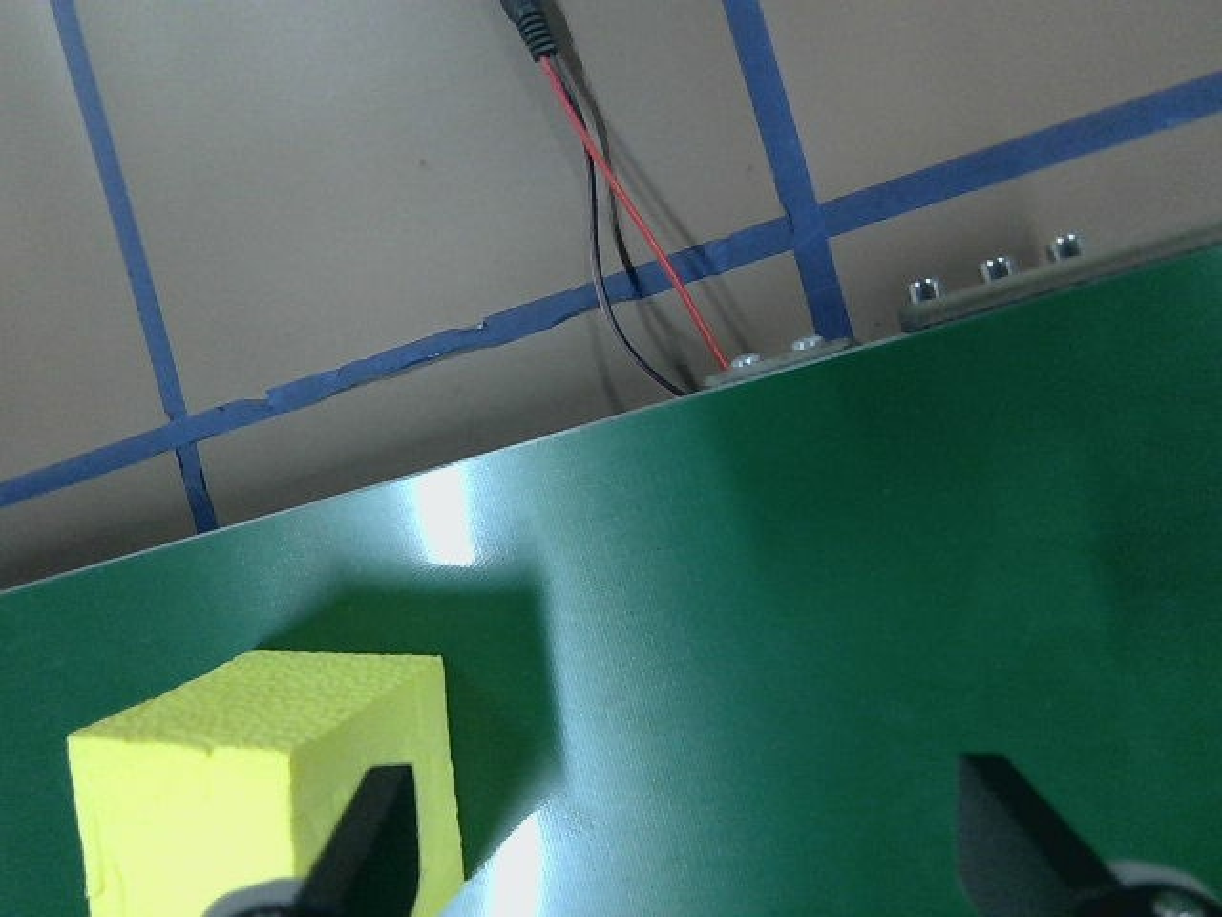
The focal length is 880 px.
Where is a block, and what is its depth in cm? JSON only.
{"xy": [270, 784], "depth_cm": 17.5}
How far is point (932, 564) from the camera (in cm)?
18.7
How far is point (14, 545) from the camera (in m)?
0.362
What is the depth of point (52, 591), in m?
0.265
